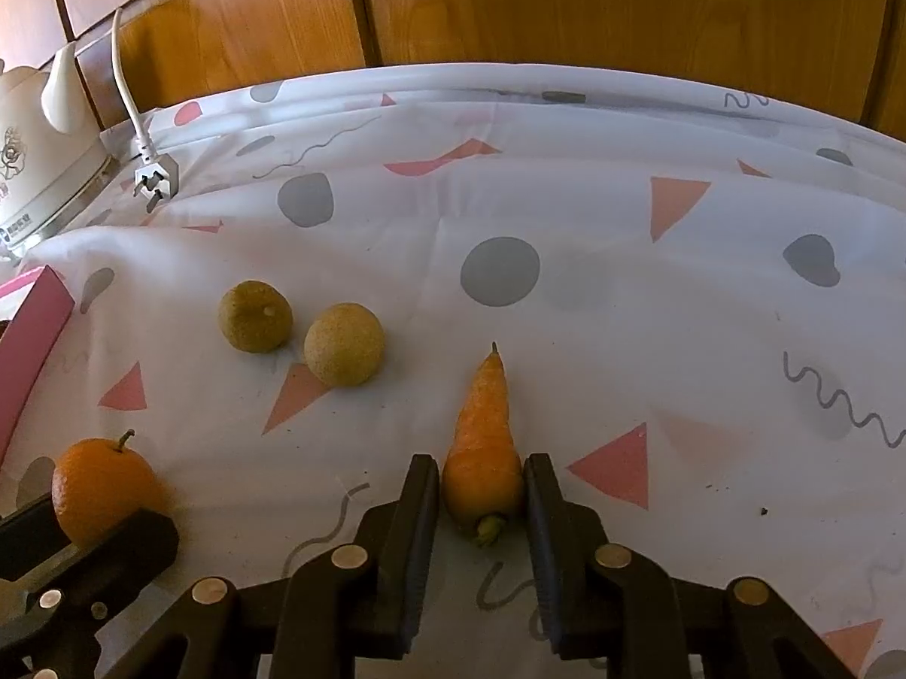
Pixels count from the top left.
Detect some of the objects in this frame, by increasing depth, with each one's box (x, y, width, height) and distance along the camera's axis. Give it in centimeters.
1. brown round fruit: [303, 303, 82, 84], 13.6 cm
2. brown round fruit: [217, 280, 76, 73], 14.6 cm
3. white power plug: [111, 8, 68, 206], 24.8 cm

